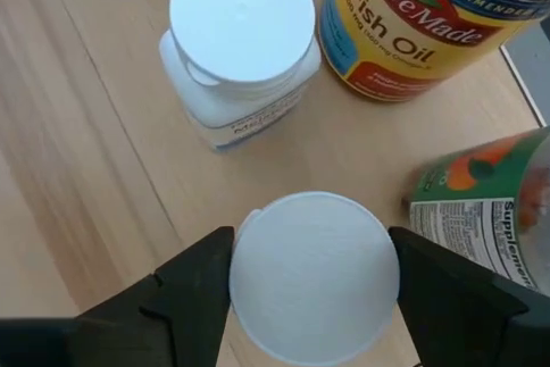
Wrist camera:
Only counting the approach direction, the white cap at 241,10 is forward of the fingertip plane by 1.2cm.
Taken left-right from the claw, the white cap at 241,10 is located 2.1cm left.
